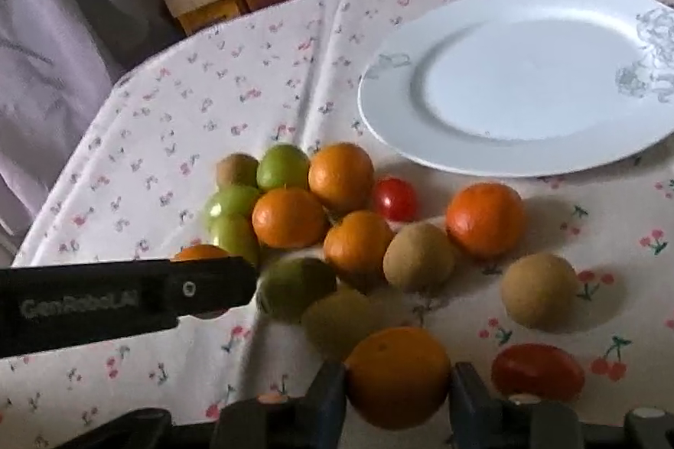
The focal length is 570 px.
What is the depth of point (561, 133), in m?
0.269
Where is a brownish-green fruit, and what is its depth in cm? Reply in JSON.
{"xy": [540, 283], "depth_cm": 19.2}
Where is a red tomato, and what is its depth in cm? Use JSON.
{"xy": [540, 369], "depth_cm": 17.3}
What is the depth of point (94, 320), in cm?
11.3
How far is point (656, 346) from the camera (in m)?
0.181
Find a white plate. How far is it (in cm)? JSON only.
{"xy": [570, 76], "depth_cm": 30.1}
